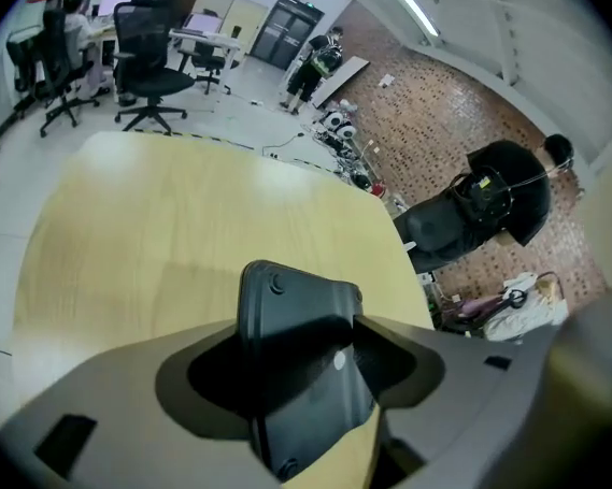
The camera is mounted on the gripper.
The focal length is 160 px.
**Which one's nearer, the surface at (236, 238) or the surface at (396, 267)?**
The surface at (236, 238).

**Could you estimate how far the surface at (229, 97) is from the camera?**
62.9 inches.

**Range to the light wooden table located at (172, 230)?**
5.3 inches.

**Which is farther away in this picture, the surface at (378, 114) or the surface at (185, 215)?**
The surface at (378, 114).

